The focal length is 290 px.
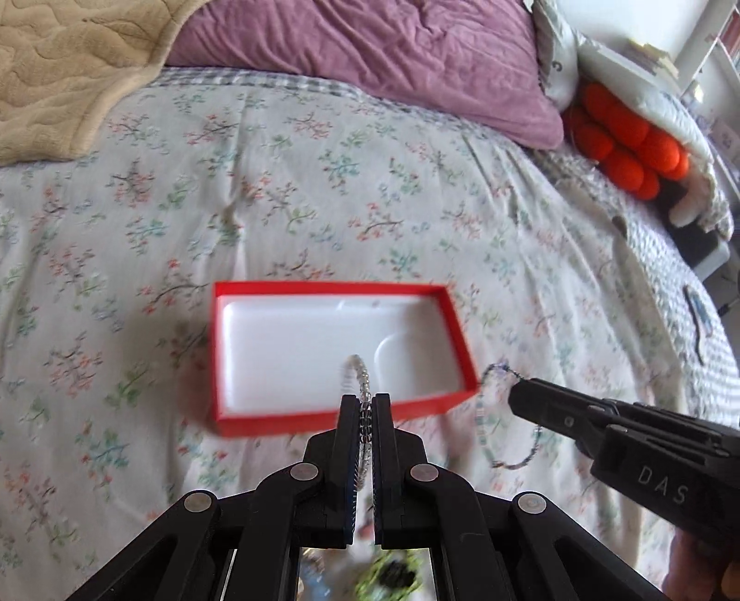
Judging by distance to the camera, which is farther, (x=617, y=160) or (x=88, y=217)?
(x=617, y=160)

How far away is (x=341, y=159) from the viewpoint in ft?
1.160

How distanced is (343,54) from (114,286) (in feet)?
1.622

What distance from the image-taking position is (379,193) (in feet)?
1.200

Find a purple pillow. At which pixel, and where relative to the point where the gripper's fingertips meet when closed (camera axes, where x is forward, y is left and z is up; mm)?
(370, 60), offset (334, 0, 460)

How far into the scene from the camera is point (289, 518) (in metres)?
0.062

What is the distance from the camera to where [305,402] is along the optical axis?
0.692ft

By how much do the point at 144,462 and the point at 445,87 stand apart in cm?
67.6

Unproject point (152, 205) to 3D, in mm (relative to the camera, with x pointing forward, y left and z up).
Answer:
(283, 222, 108)

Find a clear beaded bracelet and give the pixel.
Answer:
(359,370)

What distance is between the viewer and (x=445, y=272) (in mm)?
351

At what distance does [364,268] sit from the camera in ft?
1.057

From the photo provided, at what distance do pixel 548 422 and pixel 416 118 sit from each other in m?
0.482

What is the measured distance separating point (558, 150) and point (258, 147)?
26.28 inches

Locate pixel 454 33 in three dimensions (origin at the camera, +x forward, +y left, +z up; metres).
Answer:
(0.475, -0.160, 0.532)

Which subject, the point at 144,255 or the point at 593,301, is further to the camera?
the point at 593,301

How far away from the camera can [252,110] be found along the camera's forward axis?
13.44 inches

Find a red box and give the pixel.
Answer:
(337,419)

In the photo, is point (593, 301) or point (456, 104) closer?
point (593, 301)

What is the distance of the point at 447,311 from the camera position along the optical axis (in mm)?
270
